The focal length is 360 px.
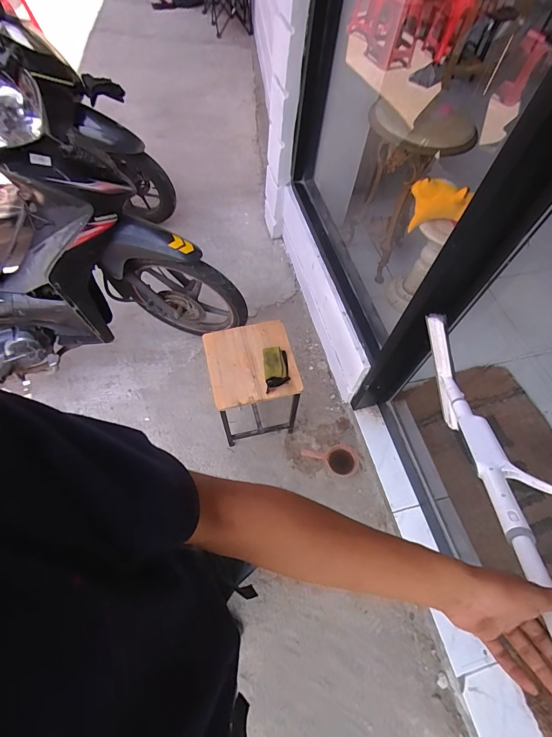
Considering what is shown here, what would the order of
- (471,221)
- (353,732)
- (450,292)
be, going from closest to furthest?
1. (471,221)
2. (450,292)
3. (353,732)

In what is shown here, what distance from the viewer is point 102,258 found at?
1236 millimetres

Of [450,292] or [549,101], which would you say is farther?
[450,292]

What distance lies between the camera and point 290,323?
182.7cm

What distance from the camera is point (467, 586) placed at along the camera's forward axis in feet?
1.16

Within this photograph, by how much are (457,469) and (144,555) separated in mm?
1393

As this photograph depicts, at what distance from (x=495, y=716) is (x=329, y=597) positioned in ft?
1.83

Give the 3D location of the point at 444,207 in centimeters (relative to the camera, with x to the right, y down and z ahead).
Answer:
(66.5, -63.7, 141.8)

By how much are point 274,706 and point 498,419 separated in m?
1.34

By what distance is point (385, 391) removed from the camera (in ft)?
4.64

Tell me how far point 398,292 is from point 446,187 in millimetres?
580

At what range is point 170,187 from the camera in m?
1.84

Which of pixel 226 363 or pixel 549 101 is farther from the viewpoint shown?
pixel 226 363

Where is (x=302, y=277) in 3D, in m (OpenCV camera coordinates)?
(0.141, -0.478, 1.884)

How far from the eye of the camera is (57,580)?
19.3 centimetres

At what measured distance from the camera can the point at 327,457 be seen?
1.45 meters

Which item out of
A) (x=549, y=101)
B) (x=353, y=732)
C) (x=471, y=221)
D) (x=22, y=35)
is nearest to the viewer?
(x=549, y=101)

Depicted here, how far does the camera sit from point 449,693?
111.8 cm

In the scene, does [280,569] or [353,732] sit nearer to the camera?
[280,569]

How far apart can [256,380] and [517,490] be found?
3.570 feet

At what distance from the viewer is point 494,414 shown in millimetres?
1568

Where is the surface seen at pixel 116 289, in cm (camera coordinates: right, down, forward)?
(-66.4, -32.7, 149.0)

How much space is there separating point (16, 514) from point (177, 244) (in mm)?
1156
